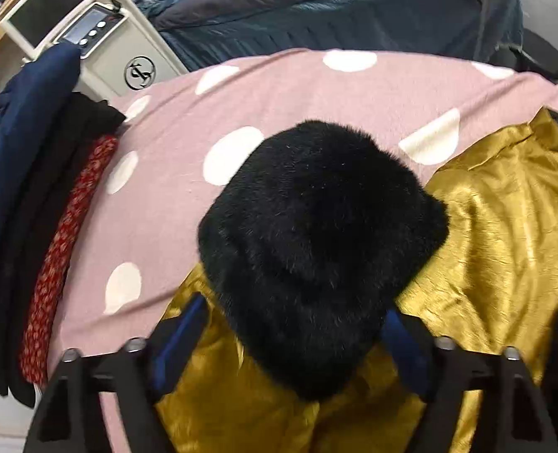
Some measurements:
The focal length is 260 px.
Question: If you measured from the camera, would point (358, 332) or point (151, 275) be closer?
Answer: point (358, 332)

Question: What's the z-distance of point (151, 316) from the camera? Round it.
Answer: about 9in

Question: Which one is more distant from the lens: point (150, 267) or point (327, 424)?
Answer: point (150, 267)

